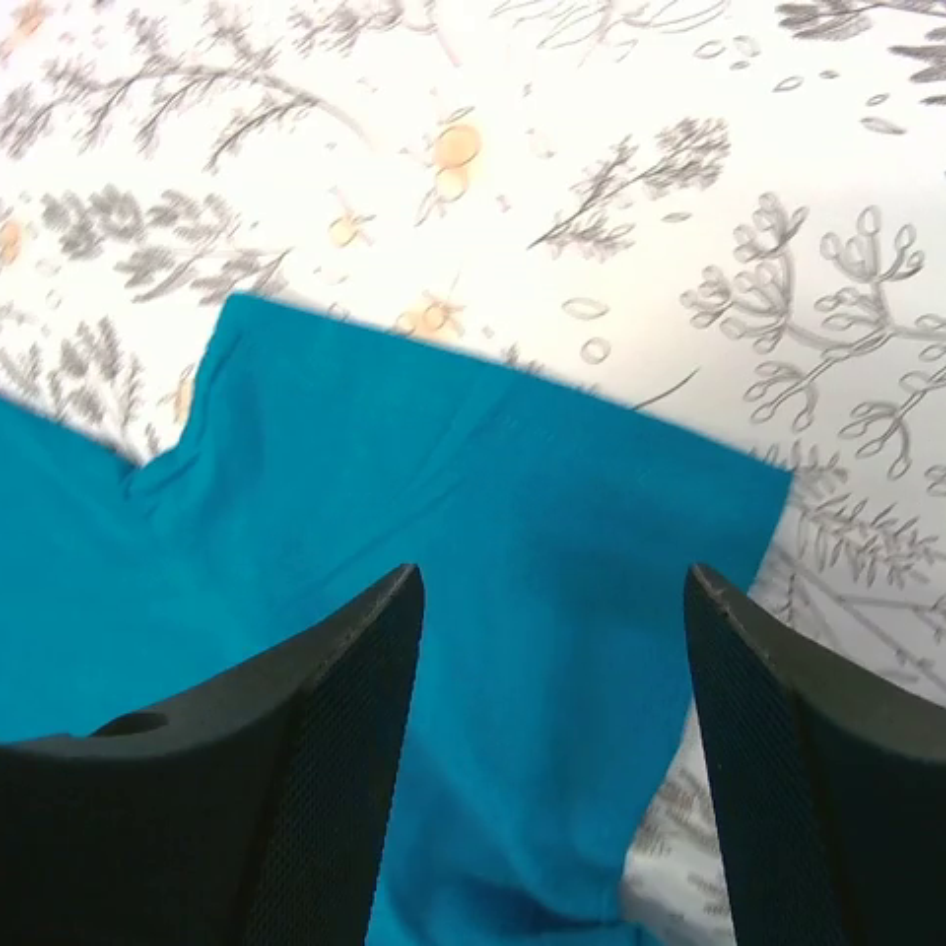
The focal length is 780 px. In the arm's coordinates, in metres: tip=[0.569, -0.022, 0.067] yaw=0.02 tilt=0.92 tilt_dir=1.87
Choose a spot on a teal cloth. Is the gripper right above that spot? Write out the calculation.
Teal cloth: at (99, 582)
Going straight down, the gripper lands at: (621, 557)
Error right in the image ≈ -0.180 m
Error up in the image ≈ -0.015 m
Image right, in the arm's axes = (cos(yaw), sin(yaw)) = (cos(0.02), sin(0.02)) = (1.000, 0.020)
Image up, in the arm's axes = (-sin(yaw), cos(yaw)) = (-0.020, 1.000)
Move = error right · image right + error up · image up = -0.180 · (1.000, 0.020) + (-0.015) · (-0.020, 1.000) = (-0.180, -0.019) m
Goal = tip + move = (0.569, -0.022) + (-0.180, -0.019) = (0.389, -0.041) m
Distance to move = √((-0.180)² + (-0.019)²) = 0.181 m
Lined up (within 0.02 m)? 0.181 ≥ 0.02, so no
